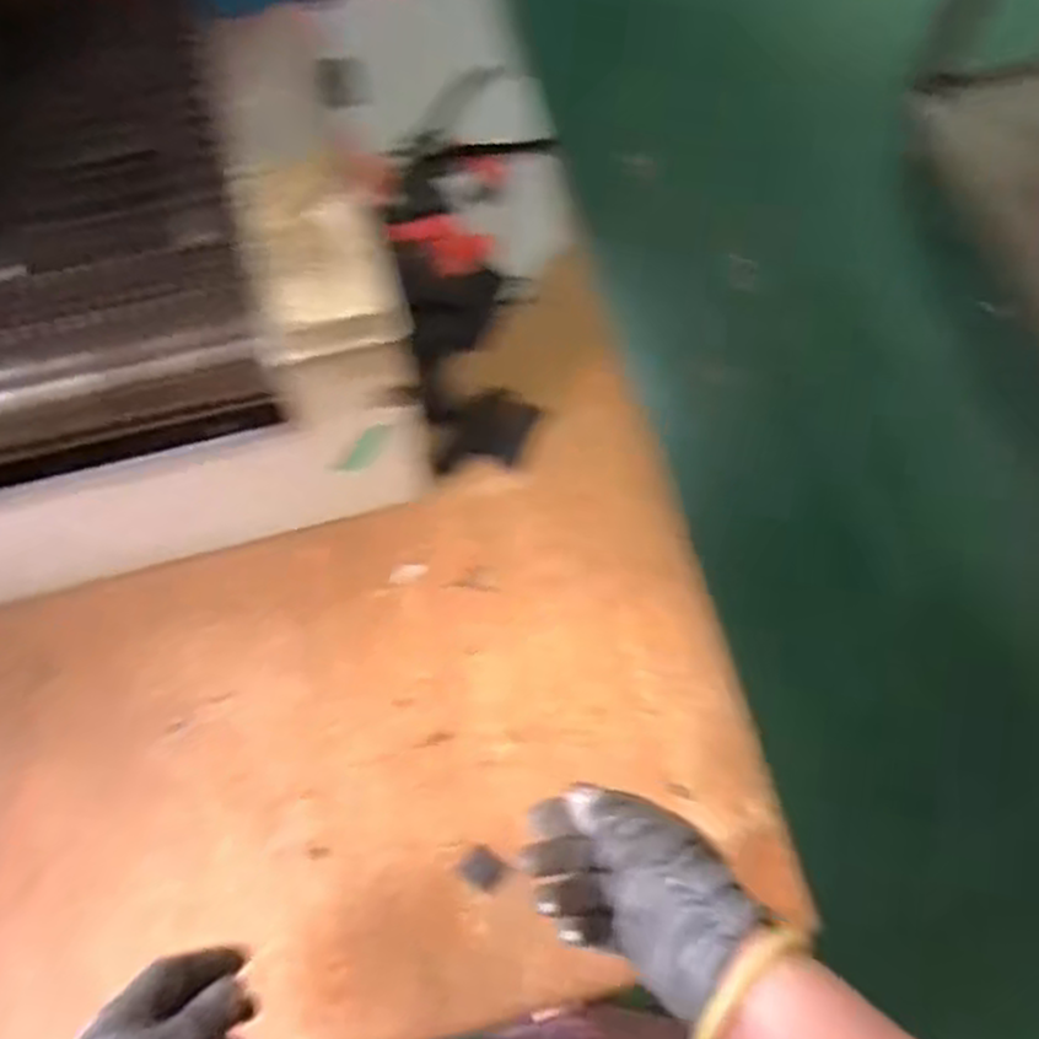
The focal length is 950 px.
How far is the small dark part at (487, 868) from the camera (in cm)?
63.2
